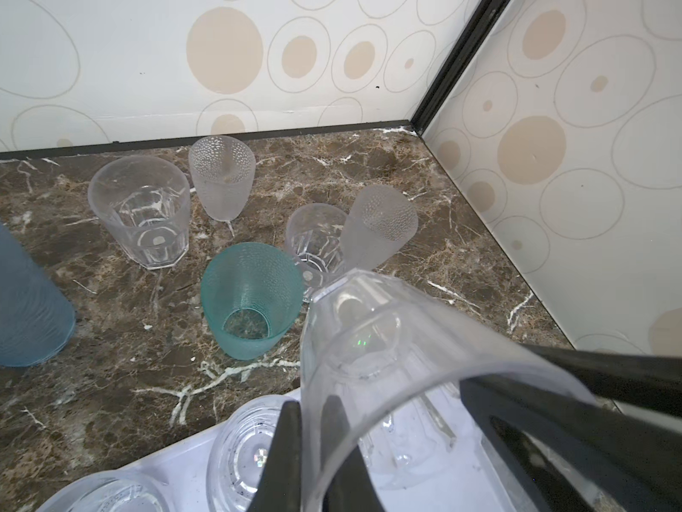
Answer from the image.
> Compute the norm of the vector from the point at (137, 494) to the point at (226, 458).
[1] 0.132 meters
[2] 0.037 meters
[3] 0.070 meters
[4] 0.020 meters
3
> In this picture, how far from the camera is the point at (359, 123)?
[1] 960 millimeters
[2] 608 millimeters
2
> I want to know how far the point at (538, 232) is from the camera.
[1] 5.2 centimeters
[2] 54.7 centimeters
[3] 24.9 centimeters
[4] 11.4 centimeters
2
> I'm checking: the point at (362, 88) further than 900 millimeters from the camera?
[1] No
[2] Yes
1
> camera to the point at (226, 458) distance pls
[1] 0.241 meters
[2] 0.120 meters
1
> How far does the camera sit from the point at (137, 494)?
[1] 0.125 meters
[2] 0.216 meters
2
